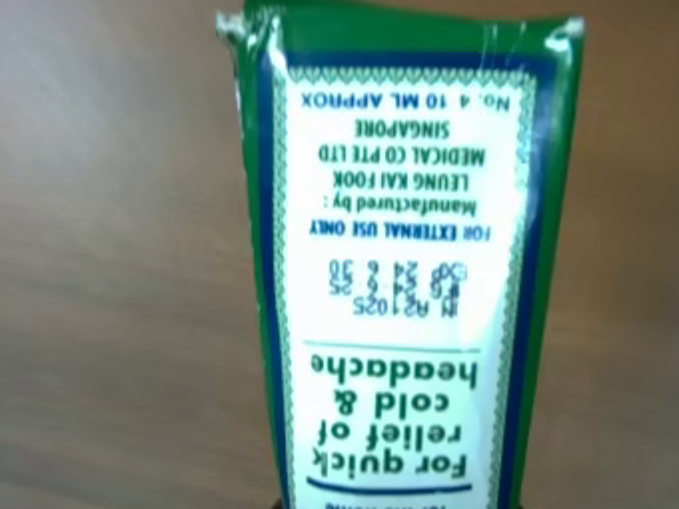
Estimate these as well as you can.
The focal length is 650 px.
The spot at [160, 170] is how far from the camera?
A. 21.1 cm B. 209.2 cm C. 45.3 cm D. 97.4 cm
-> A.
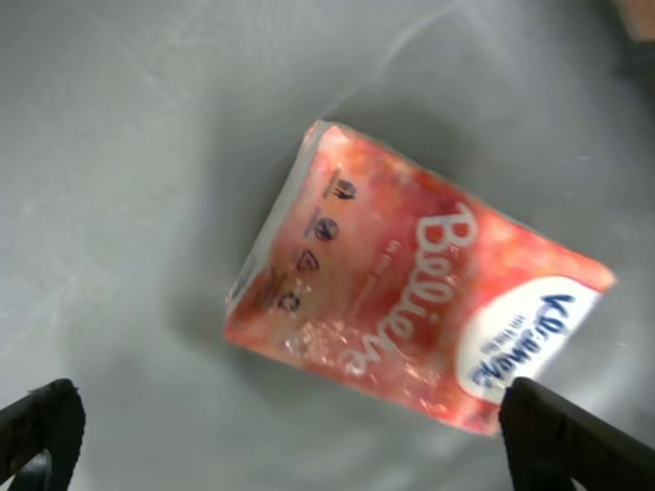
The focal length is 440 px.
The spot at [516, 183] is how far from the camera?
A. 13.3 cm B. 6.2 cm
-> A.
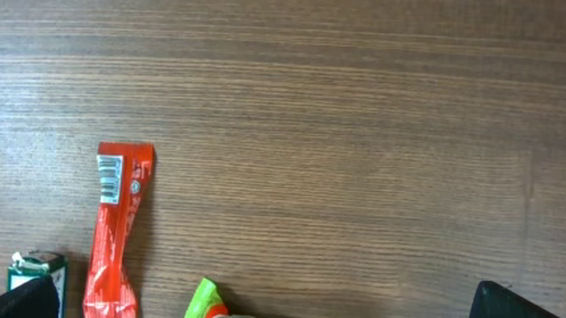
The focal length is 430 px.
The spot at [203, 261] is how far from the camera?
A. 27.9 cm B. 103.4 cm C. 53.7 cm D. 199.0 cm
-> A.
